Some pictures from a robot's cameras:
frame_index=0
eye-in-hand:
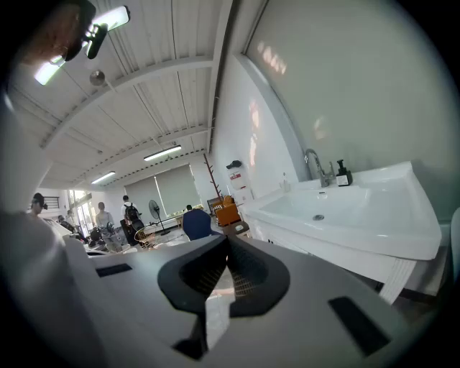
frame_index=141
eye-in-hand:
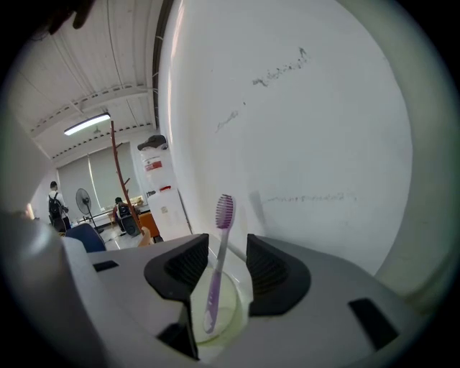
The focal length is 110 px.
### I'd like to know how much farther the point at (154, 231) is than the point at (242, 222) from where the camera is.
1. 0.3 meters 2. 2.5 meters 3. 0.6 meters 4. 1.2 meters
4. 1.2 meters

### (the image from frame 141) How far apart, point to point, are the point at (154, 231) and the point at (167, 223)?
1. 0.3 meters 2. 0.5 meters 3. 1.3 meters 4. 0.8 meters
4. 0.8 meters

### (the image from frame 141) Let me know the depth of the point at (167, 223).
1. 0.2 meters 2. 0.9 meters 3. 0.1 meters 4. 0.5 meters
2. 0.9 meters

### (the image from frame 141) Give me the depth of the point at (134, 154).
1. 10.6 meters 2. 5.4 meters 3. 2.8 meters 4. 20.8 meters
3. 2.8 meters

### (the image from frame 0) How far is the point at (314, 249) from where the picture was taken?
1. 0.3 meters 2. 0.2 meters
1. 0.3 meters

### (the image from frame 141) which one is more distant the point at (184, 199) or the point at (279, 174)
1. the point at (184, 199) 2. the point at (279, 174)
1. the point at (184, 199)

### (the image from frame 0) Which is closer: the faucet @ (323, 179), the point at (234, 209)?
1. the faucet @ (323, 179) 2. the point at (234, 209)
1. the faucet @ (323, 179)

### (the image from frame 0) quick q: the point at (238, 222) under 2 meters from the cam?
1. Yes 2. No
1. Yes

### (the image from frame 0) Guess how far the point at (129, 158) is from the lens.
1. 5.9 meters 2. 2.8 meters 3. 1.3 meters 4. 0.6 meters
2. 2.8 meters

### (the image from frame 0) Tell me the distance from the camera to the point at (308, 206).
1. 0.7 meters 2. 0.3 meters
1. 0.7 meters

